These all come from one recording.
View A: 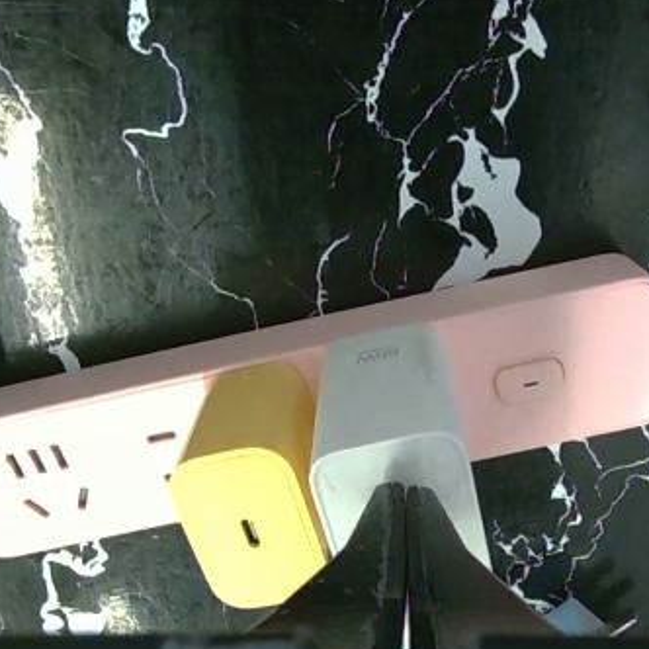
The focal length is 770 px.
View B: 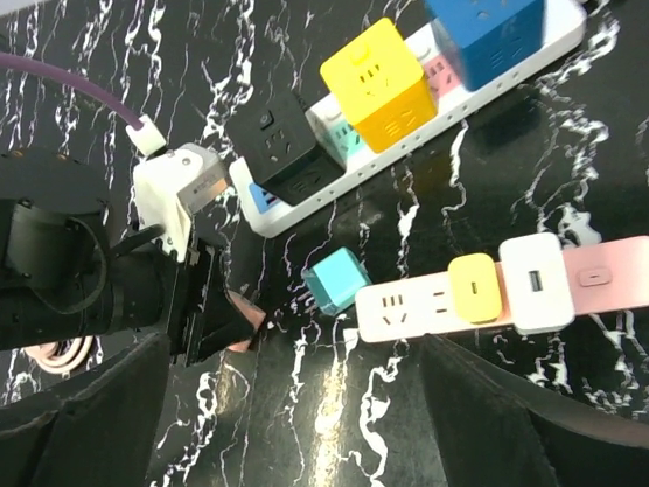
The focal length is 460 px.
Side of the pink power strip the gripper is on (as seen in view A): right
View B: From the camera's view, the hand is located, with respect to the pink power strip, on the left.
